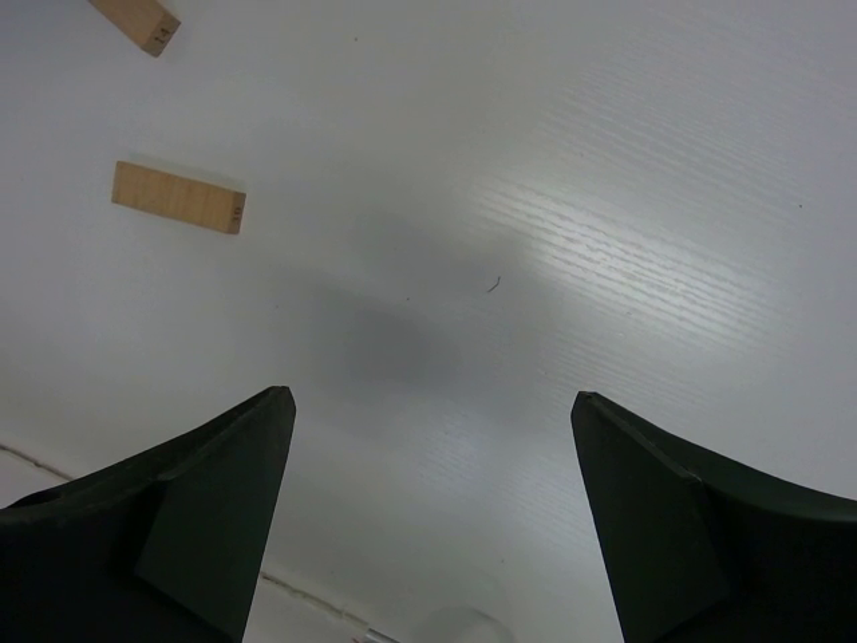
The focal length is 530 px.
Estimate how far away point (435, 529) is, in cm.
32.5
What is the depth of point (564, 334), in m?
0.29
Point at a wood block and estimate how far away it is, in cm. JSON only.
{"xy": [150, 190], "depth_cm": 30.1}
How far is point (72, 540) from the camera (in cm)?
6.0
